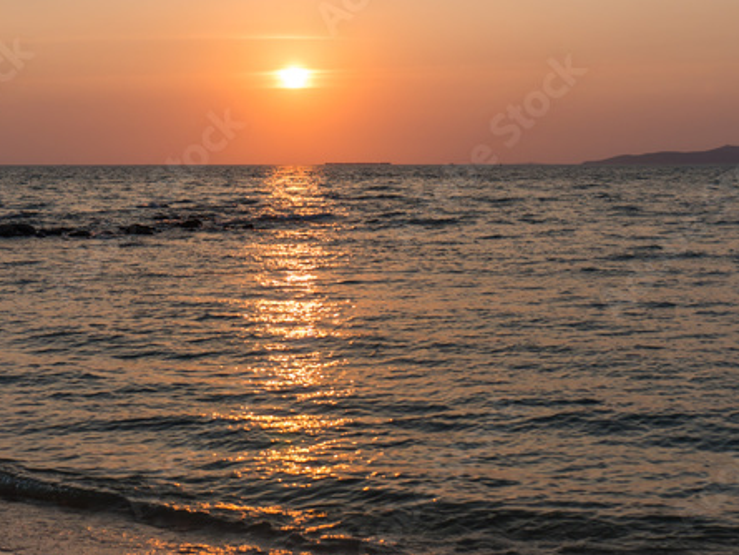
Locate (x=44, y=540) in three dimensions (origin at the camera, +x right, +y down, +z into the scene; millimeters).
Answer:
(-3229, 2612, 9817)

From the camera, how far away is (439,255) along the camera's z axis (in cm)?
4126

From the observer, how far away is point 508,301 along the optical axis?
26.7 metres

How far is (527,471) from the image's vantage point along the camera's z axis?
39.3 feet

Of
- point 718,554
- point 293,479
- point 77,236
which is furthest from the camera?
point 77,236

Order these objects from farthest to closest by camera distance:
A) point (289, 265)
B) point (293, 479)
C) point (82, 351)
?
point (289, 265), point (82, 351), point (293, 479)

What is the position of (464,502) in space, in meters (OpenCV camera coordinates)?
(1.00, 2.40, 10.87)

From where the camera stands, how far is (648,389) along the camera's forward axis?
16219mm

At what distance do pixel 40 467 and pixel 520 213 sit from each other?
2362 inches

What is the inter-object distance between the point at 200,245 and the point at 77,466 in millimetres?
37188

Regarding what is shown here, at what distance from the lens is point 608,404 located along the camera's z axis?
15253 mm

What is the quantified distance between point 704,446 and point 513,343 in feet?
24.4

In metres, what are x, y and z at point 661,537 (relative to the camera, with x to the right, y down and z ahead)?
(2.83, 2.53, 10.06)

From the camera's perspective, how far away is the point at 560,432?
540 inches

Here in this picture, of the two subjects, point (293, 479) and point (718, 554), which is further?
point (293, 479)

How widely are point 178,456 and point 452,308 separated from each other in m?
13.9

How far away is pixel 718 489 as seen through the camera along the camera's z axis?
37.7 feet

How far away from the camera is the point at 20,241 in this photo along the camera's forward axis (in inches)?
1956

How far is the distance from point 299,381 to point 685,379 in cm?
637

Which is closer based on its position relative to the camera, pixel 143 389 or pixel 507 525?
pixel 507 525

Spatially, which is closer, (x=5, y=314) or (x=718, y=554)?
(x=718, y=554)

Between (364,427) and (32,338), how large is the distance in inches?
399

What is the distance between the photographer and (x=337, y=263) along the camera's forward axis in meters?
39.1
